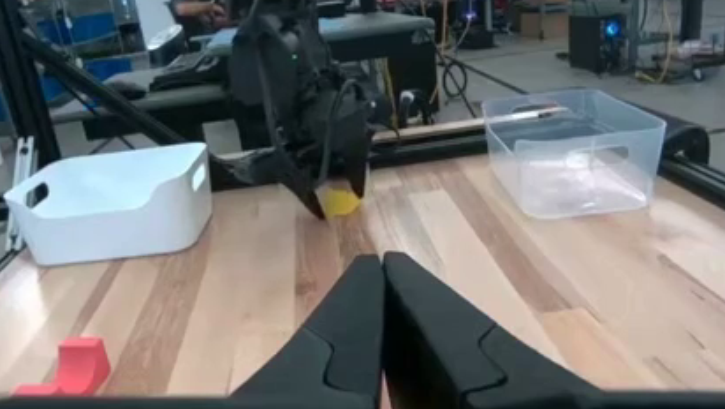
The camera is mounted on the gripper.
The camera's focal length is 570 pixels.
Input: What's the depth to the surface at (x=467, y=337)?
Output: 2.8 inches
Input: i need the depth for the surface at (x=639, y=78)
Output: 192.9 inches
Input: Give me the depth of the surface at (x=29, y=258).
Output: 23.8 inches
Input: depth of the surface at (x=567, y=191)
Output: 22.1 inches
